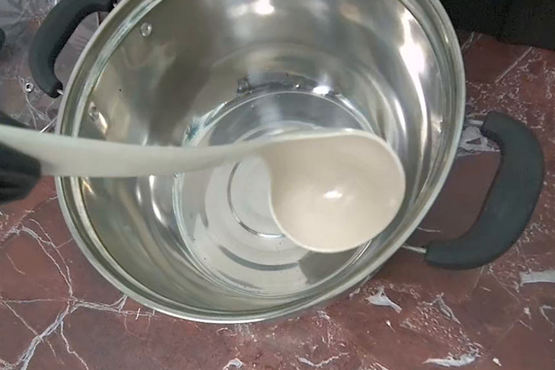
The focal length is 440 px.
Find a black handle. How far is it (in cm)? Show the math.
Position in the image: (495, 231)
Opposite edges: (462, 269), (526, 127)
Span in the image = √((526 - 462)² + (269 - 127)²) = 156 px
Real span ≈ 7.6 cm
Distance = focal length · real span / span in the image = 440 · 7.6 / 156 = 21.4 cm
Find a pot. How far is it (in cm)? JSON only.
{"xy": [284, 32], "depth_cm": 34.6}
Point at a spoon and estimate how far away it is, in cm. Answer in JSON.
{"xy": [335, 172], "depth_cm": 27.2}
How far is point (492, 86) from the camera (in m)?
0.36
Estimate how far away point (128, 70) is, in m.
0.33
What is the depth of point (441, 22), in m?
0.25
